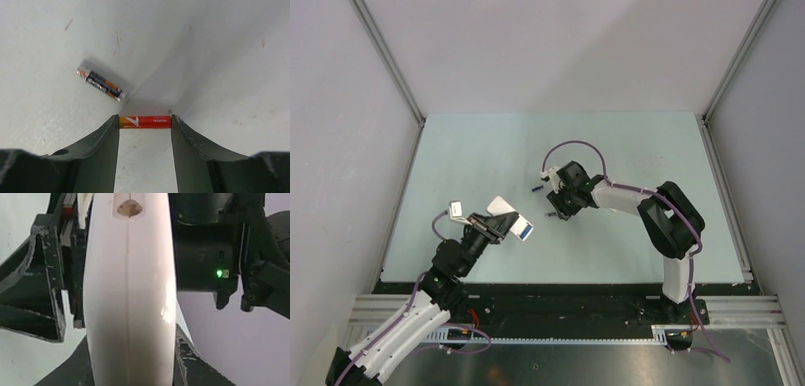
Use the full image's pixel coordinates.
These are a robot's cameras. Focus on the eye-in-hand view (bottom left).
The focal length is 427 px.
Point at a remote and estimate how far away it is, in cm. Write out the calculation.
Pixel: (131, 274)
Edge pixels: (88, 339), (175, 339)
Size in the image = 175 - 88 = 87 px
Physical size ≈ 1.6 cm
Distance from the camera = focal length · physical size / size in the image = 427 · 1.6 / 87 = 7.9 cm
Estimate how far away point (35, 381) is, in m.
0.39
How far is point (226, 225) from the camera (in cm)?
30.1
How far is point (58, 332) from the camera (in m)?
0.33
